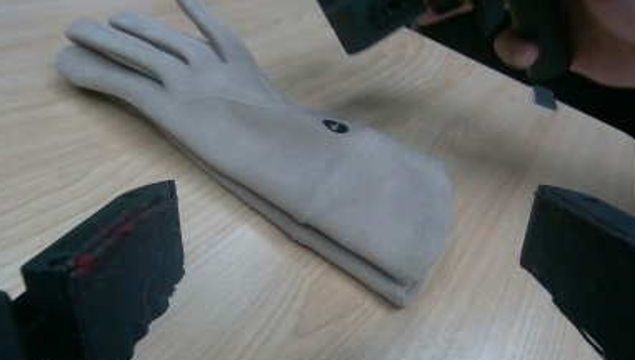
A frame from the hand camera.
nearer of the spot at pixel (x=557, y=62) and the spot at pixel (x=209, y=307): the spot at pixel (x=209, y=307)
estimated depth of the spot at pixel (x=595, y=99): 371 mm
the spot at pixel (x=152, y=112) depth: 196 mm
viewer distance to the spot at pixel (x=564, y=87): 378 mm
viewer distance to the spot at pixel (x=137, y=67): 203 mm
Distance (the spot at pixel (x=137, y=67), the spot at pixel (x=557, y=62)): 228 mm
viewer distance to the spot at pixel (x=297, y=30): 360 mm
